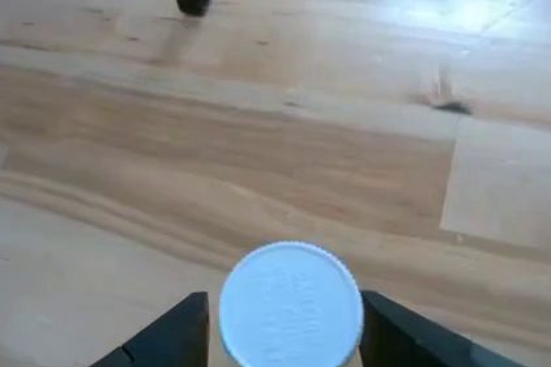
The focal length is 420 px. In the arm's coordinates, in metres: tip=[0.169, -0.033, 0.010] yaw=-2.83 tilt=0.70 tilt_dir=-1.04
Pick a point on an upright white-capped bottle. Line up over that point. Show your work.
Upright white-capped bottle: at (289, 314)
Going straight down, the gripper lands at: (289, 305)
Gap right in the image ≈ 0.001 m
Gap up in the image ≈ -0.006 m
Image right, in the arm's axes = (cos(yaw), sin(yaw)) = (cos(-2.83), sin(-2.83)) = (-0.952, -0.307)
Image up, in the arm's axes = (-sin(yaw), cos(yaw)) = (0.307, -0.952)
Move = gap right × image right + gap up × image up = 0.001 × (-0.952, -0.307) + (-0.006) × (0.307, -0.952) = (-0.003, 0.005) m
Target = tip + move = (0.169, -0.033) + (-0.003, 0.005) = (0.166, -0.028) m
Length of the move = √((-0.003)² + 0.005²) = 0.006 m
Lined up to begin with (within 0.02 m)? 0.006 < 0.02, so yes
